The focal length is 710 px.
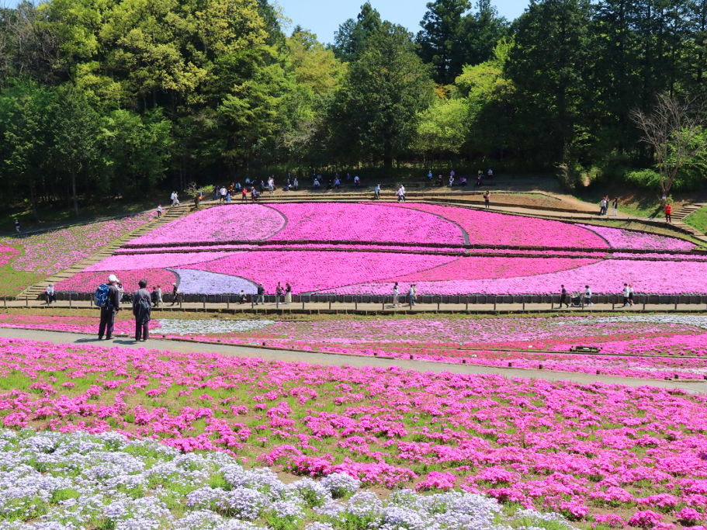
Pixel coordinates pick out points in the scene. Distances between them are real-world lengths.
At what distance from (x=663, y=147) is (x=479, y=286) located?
95.1ft

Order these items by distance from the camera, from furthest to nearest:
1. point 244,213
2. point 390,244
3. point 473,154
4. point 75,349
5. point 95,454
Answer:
point 473,154
point 244,213
point 390,244
point 75,349
point 95,454

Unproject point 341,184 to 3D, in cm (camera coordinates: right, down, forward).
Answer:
(-129, -835, 7330)

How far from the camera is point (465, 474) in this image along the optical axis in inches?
506

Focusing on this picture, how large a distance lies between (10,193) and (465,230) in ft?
161

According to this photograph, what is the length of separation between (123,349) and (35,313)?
22.0m

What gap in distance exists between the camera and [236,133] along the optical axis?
74214 millimetres

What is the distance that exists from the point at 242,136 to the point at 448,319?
150 ft

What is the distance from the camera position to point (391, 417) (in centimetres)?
1568

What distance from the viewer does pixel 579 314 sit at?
118 ft

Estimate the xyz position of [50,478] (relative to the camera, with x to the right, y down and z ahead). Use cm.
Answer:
(-486, 342, 1133)

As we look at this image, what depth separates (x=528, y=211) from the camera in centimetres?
5843

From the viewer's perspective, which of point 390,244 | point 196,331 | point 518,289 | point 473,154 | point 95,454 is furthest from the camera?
point 473,154

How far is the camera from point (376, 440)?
14.4m

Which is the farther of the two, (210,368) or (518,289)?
(518,289)

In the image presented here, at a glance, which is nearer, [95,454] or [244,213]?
[95,454]

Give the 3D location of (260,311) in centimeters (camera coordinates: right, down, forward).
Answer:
(-501, 250, 3805)

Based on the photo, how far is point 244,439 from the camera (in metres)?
14.0

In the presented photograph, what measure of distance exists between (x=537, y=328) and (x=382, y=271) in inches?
551

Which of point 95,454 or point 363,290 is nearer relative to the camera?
point 95,454

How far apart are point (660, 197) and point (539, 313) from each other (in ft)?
93.6

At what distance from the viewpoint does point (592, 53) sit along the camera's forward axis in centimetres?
6744

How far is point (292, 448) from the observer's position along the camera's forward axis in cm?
1344
